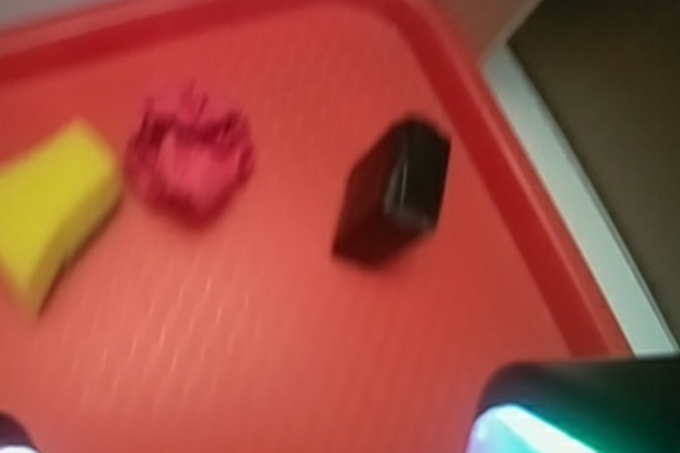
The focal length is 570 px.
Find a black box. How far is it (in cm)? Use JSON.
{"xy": [395, 186], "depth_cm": 19.6}
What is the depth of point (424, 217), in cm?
19.7
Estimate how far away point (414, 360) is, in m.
0.232
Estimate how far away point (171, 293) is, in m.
0.224
